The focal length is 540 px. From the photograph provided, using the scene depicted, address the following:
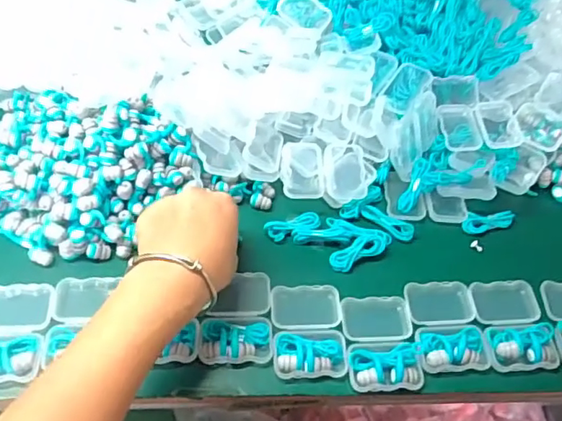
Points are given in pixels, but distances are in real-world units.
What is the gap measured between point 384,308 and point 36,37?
47.6cm

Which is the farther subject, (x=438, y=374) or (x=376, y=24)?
(x=376, y=24)

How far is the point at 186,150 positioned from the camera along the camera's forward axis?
0.478 meters

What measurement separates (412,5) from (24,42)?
1.413 feet

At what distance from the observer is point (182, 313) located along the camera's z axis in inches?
13.22

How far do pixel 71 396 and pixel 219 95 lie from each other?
34.8 centimetres

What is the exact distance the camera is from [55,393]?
288 mm

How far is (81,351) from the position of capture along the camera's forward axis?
1.000ft

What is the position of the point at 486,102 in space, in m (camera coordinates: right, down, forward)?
(0.217, -0.114, 0.565)

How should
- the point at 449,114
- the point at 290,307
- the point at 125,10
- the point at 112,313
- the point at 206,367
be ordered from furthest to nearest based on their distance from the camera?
the point at 125,10 > the point at 449,114 > the point at 290,307 > the point at 206,367 > the point at 112,313

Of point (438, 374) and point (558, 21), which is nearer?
point (438, 374)

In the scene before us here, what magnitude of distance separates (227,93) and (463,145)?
0.815 ft

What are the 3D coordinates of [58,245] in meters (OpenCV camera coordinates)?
(-0.182, 0.029, 0.440)

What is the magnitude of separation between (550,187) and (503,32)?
186 millimetres

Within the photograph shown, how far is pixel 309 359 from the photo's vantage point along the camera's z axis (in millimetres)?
398

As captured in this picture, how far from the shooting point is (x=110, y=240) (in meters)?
0.445

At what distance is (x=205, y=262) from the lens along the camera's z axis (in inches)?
14.09

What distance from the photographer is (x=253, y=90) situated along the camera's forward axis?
553 mm

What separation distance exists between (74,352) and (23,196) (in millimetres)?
190

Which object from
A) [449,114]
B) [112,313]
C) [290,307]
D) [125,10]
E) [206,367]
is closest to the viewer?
[112,313]

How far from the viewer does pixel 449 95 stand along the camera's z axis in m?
0.582

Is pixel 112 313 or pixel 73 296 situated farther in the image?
pixel 73 296

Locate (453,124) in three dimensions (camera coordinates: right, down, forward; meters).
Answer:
(0.180, -0.090, 0.559)
